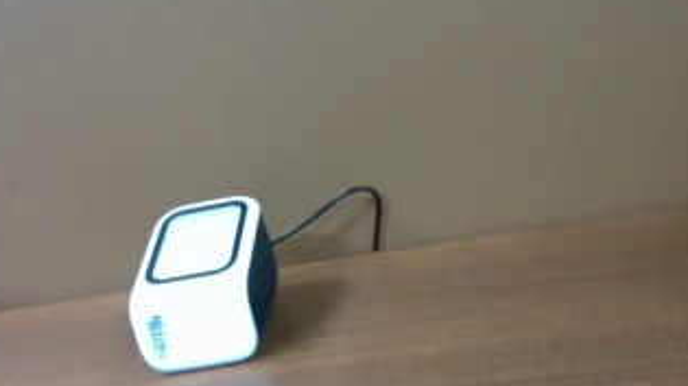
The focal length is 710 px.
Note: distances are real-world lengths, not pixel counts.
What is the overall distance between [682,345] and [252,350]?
29.6 centimetres

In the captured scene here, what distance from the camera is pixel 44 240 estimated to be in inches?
28.28

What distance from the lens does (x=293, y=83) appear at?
0.61m

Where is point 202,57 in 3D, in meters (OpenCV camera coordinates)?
(-0.113, -0.110, 0.621)

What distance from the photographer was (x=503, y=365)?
430 mm

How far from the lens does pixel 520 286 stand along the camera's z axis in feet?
1.70

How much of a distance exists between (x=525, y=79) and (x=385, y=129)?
0.407ft

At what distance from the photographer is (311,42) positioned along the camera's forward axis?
1.957 ft

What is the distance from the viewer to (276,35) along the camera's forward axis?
1.970 ft

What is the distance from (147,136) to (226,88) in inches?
3.44

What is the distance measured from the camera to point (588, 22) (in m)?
0.54

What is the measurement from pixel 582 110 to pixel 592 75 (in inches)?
1.15

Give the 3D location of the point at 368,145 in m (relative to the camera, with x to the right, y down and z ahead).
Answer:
(0.023, -0.040, 0.618)

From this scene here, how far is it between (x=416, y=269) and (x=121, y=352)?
9.71 inches

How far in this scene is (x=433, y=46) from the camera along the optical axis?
576 millimetres

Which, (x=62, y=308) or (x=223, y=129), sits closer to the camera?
(x=223, y=129)

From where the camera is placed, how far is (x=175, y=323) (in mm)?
520

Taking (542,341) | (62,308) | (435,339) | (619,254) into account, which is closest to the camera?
(542,341)

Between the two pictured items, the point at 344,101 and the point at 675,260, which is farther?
the point at 344,101

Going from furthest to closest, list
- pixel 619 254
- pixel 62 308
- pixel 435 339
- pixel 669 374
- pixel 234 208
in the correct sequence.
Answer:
pixel 62 308
pixel 234 208
pixel 619 254
pixel 435 339
pixel 669 374

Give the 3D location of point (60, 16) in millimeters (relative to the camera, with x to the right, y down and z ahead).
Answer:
(-227, -142, 632)

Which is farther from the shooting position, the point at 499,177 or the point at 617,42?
the point at 499,177

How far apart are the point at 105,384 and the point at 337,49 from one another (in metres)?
0.32
